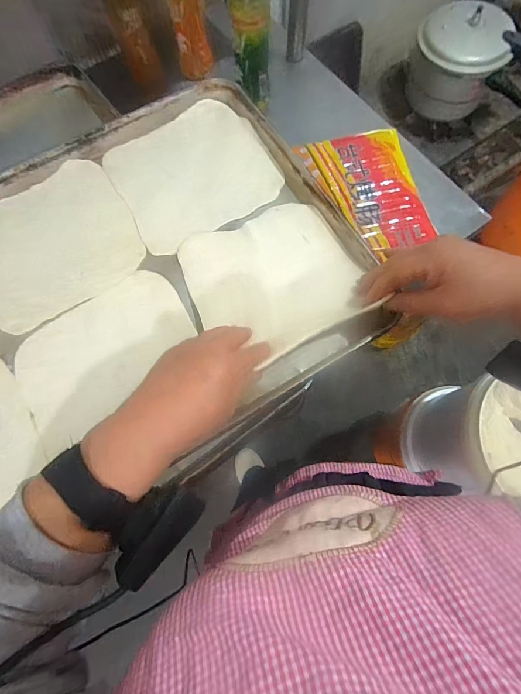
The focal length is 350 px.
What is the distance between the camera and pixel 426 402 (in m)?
0.91

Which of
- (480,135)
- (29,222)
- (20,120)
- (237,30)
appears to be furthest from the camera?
(480,135)

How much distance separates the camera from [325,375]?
4.364 ft

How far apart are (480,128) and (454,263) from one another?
1.32m

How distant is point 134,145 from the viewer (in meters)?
0.45

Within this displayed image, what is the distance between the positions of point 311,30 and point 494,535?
62.19 inches

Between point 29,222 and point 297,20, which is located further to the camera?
point 297,20

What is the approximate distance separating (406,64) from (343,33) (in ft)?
0.93

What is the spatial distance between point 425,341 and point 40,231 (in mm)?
1314

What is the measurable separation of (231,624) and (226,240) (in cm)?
35.0

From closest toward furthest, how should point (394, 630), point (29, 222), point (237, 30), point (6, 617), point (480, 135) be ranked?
point (394, 630), point (6, 617), point (29, 222), point (237, 30), point (480, 135)

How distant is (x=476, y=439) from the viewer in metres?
0.61

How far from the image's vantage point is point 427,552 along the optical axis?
206 millimetres

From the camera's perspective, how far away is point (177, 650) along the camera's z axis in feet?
0.62

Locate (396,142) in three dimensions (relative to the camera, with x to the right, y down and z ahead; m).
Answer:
(0.249, -0.374, 0.634)

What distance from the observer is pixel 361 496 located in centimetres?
28.6

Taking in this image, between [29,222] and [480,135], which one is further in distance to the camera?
[480,135]

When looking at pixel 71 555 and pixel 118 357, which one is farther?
pixel 118 357

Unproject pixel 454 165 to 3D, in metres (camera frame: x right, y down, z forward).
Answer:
(0.677, -0.634, 1.210)

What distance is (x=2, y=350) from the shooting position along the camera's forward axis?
37.9cm

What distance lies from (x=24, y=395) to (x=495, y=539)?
420 millimetres

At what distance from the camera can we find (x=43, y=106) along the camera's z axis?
20.51 inches

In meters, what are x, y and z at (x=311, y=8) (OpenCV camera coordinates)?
(0.172, -1.138, 1.165)
